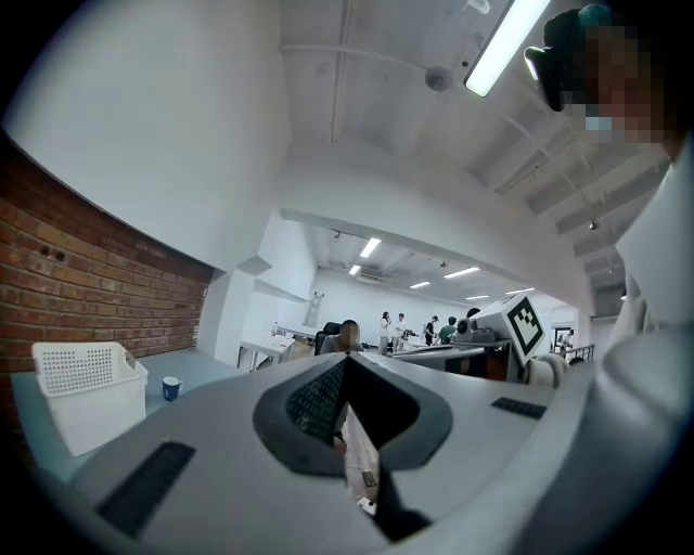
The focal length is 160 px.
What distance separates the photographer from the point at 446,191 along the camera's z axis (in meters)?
1.69

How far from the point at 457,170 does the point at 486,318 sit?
2.59 m

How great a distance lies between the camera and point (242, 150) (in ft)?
2.94

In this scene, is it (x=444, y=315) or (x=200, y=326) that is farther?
(x=444, y=315)

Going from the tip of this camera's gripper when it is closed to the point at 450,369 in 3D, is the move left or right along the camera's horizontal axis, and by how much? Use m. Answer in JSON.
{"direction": "right", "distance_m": 0.092}

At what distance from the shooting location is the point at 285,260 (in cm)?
254.6

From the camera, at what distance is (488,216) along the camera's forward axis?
1.71 m

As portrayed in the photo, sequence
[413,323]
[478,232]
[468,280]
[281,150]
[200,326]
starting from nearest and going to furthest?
[200,326] → [281,150] → [478,232] → [468,280] → [413,323]

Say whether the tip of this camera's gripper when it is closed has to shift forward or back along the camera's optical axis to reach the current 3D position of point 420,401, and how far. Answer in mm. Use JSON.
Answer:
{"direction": "back", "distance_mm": 62}

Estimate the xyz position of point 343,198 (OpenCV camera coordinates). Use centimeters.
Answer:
(-2.5, -73.8, 152.4)

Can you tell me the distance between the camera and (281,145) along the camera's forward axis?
55.17 inches

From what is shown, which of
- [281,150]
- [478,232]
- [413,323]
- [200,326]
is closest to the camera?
[200,326]

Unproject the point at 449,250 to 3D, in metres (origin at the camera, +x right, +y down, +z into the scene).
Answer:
(1.104, -0.244, 1.565)

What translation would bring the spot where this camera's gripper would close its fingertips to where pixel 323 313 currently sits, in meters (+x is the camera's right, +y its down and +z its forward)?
(-0.697, 1.200, 4.890)

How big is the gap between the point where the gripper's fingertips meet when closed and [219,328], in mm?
1434

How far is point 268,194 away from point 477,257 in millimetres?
2340

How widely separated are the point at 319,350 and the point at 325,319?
2.96 m

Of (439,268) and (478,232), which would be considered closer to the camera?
(478,232)

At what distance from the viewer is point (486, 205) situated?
1.74m

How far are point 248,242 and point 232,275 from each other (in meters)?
0.30

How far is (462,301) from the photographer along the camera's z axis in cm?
524.9

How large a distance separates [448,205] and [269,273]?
2363 mm

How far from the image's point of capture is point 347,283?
5229mm

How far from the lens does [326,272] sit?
17.294 ft

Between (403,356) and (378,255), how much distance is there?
4.33 metres

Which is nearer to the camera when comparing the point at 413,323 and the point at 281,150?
the point at 281,150

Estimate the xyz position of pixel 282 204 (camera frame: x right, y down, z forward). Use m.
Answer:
(-0.610, -0.672, 1.454)
